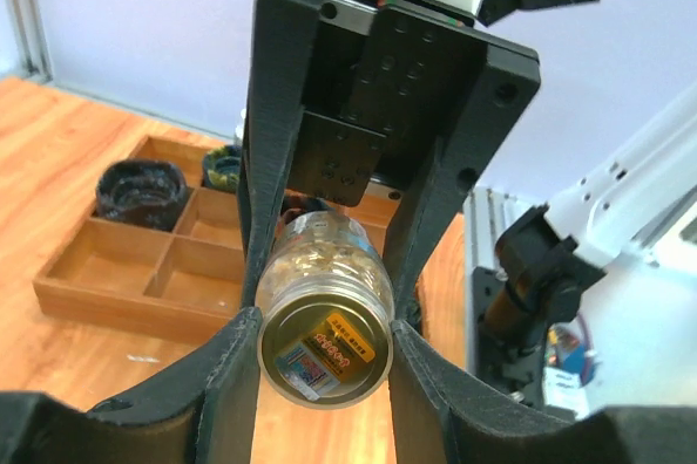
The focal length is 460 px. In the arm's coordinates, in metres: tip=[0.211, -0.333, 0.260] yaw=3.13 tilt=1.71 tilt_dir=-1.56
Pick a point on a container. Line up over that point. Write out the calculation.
Container: pixel (325, 301)
Going straight down, the gripper lands at: (326, 324)
Gap right in the image ≈ -0.003 m
Gap up in the image ≈ -0.009 m, ignoring height (the point only appears above the landing spot because of the viewpoint)
Image right, in the arm's axes = (cos(yaw), sin(yaw)) = (cos(3.13), sin(3.13)) = (-1.000, 0.012)
Image up, in the arm's axes = (-sin(yaw), cos(yaw)) = (-0.012, -1.000)
Move = gap right × image right + gap up × image up = -0.003 × (-1.000, 0.012) + (-0.009) × (-0.012, -1.000) = (0.003, 0.009) m
New position = tip + move = (0.211, -0.333) + (0.003, 0.009) = (0.214, -0.324) m
Length of the move = √(0.003² + 0.009²) = 0.009 m
Lined up to begin with (within 0.02 m)? 0.009 < 0.02, so yes
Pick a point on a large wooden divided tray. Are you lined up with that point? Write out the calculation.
Large wooden divided tray: pixel (169, 286)
Going straight down, the gripper lands at: (326, 324)
Gap right in the image ≈ -0.122 m
Gap up in the image ≈ 0.225 m
Image right, in the arm's axes = (cos(yaw), sin(yaw)) = (cos(3.13), sin(3.13)) = (-1.000, 0.012)
Image up, in the arm's axes = (-sin(yaw), cos(yaw)) = (-0.012, -1.000)
Move = gap right × image right + gap up × image up = -0.122 × (-1.000, 0.012) + 0.225 × (-0.012, -1.000) = (0.119, -0.226) m
New position = tip + move = (0.211, -0.333) + (0.119, -0.226) = (0.330, -0.559) m
Length of the move = √(0.119² + (-0.226)²) = 0.255 m
Lined up (within 0.02 m)? 0.255 ≥ 0.02, so no
